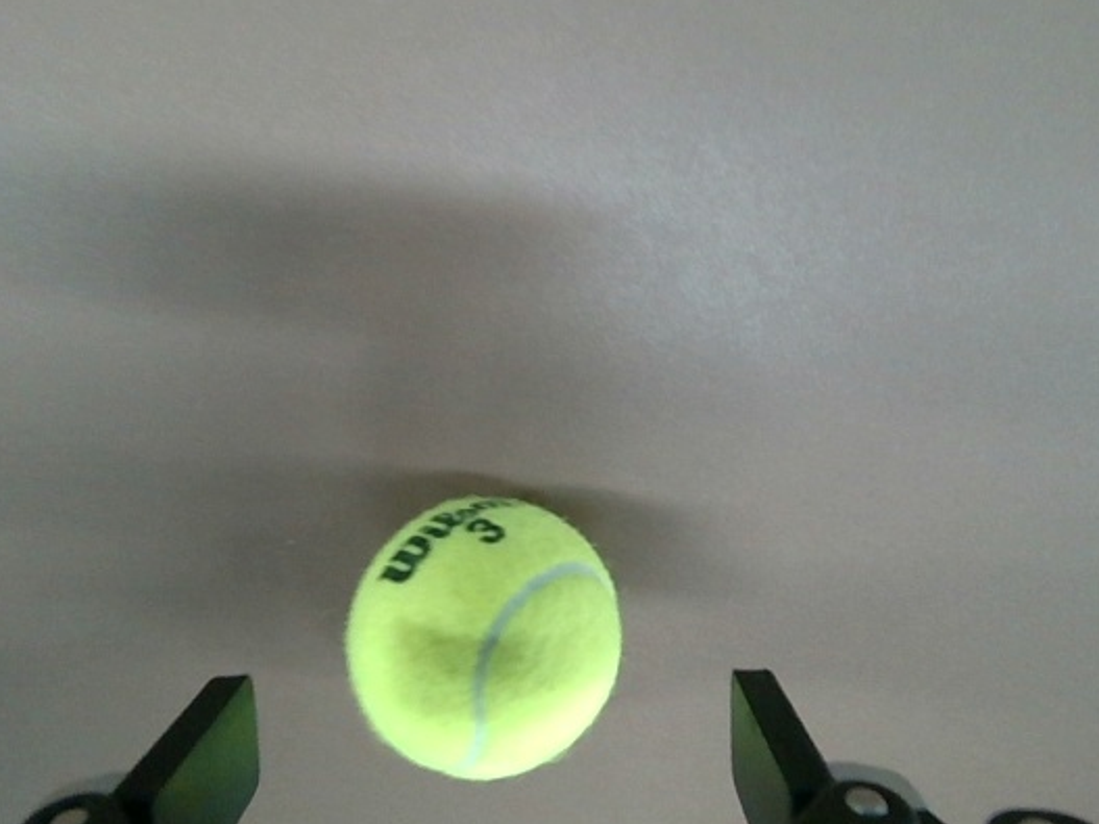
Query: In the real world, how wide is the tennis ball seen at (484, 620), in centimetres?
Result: 6.4
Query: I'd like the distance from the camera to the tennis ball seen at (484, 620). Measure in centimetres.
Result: 17.5
